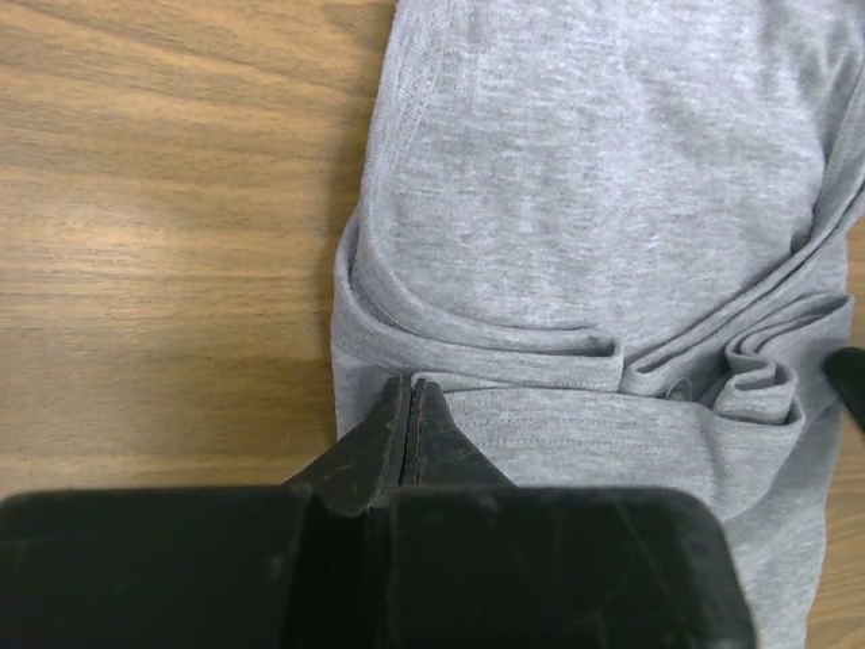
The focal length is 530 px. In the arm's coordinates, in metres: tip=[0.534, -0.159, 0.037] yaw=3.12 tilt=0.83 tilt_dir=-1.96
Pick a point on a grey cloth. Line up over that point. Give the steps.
Grey cloth: pixel (611, 203)
Spot straight below the gripper: (402, 381)
Offset right in the image ~ 0.070 m
Offset up in the image ~ 0.055 m
Image right, in the arm's axes = (cos(yaw), sin(yaw)) = (cos(3.12), sin(3.12)) = (-1.000, 0.022)
Image up, in the arm's axes = (-sin(yaw), cos(yaw)) = (-0.022, -1.000)
Move = offset right * image right + offset up * image up = 0.070 * (-1.000, 0.022) + 0.055 * (-0.022, -1.000) = (-0.071, -0.053) m
New position = tip + move = (0.534, -0.159) + (-0.071, -0.053) = (0.463, -0.212) m
Distance to move = sqrt((-0.071)**2 + (-0.053)**2) = 0.089 m
Lined up already (within 0.02 m)? 0.089 >= 0.02, so no
